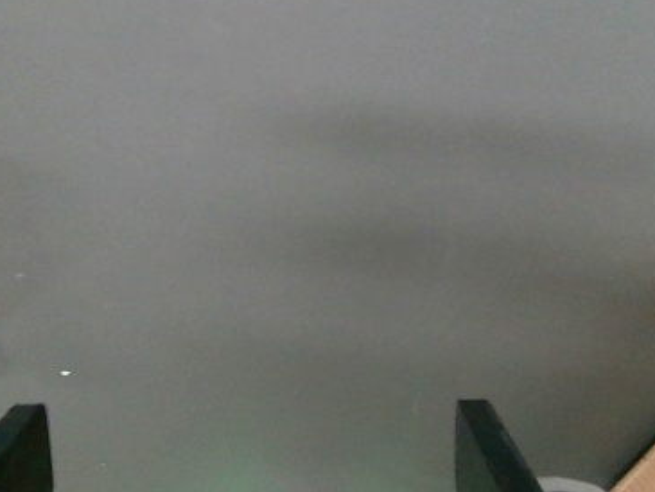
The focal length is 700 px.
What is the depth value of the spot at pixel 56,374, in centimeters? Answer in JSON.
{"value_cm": 67.2}

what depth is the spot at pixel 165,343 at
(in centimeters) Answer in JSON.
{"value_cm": 65.7}

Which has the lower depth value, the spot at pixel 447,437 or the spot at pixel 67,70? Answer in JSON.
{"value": "spot at pixel 67,70"}

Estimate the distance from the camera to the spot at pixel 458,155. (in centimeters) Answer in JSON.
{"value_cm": 58.1}

